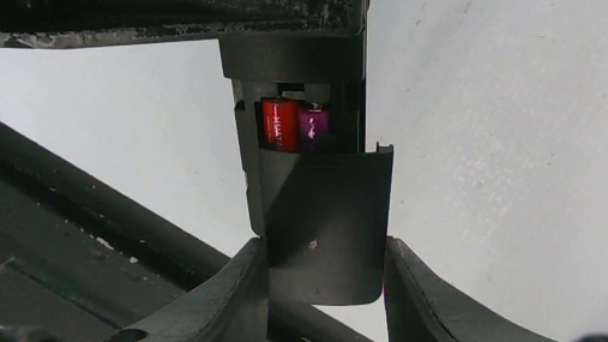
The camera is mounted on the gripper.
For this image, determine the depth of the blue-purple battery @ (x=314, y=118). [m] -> around 0.131 m
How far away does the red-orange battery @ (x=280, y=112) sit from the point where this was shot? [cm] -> around 13.0 cm
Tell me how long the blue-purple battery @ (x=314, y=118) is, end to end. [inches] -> around 0.5 in
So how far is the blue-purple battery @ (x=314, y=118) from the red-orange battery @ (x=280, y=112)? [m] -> around 0.010 m
